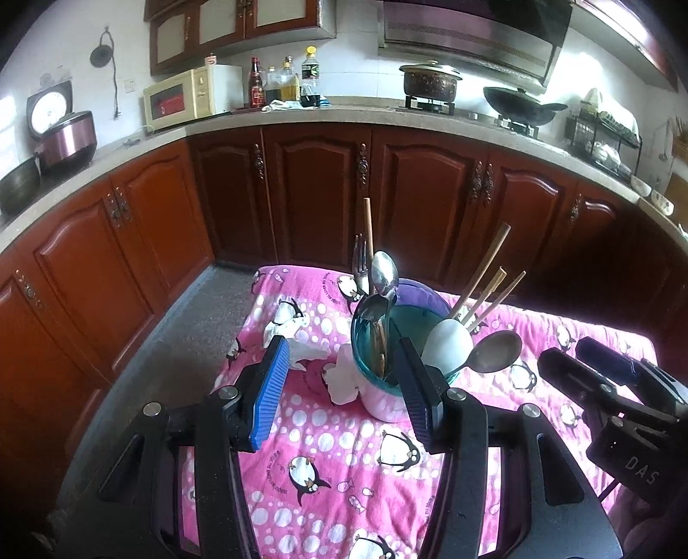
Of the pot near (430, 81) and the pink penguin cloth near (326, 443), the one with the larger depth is the pot.
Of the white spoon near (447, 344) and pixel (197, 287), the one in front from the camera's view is the white spoon near (447, 344).
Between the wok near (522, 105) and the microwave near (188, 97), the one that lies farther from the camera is the microwave.
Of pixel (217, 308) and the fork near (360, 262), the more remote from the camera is pixel (217, 308).
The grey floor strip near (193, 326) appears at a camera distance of 107.1 centimetres.
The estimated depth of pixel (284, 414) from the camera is 29.9 centimetres.
